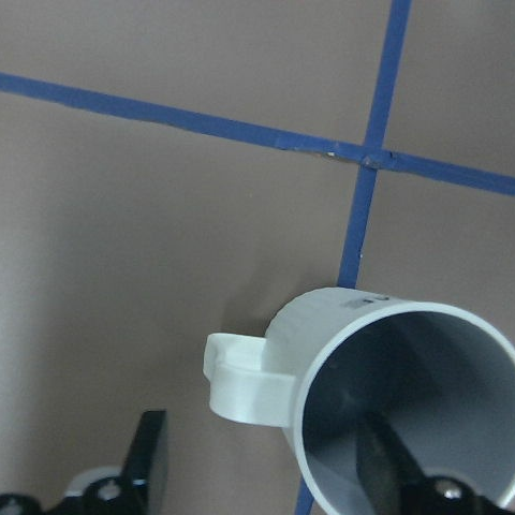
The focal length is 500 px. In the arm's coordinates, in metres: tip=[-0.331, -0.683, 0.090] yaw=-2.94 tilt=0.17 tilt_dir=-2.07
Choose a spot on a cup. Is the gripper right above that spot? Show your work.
Cup: at (480, 388)
Spot straight below the gripper: (257, 432)
Offset right in the image ≈ 0.088 m
Offset up in the image ≈ 0.006 m
Image right, in the arm's axes = (cos(yaw), sin(yaw)) = (cos(-2.94), sin(-2.94)) = (-0.980, -0.200)
Image up, in the arm's axes = (-sin(yaw), cos(yaw)) = (0.200, -0.980)
Move = offset right * image right + offset up * image up = 0.088 * (-0.980, -0.200) + 0.006 * (0.200, -0.980) = (-0.085, -0.023) m
Target = tip + move = (-0.331, -0.683) + (-0.085, -0.023) = (-0.416, -0.706) m
Distance to move = sqrt((-0.085)^2 + (-0.023)^2) = 0.088 m
Lined up (within 0.02 m)? 0.088 >= 0.02, so no
